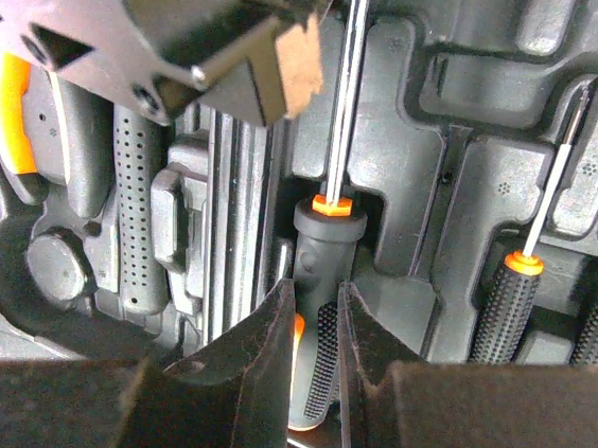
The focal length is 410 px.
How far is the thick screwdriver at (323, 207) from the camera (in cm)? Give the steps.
Real span ≈ 2.1 cm
Endpoints: (296, 207), (359, 209)
Span in the image = √((359 − 296)² + (209 − 207)²) = 63 px
Distance = focal length × real span / span in the image = 410 × 2.1 / 63 = 13.7 cm
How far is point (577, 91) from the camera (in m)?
0.11
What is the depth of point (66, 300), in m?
0.21
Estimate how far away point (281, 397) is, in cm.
9.0
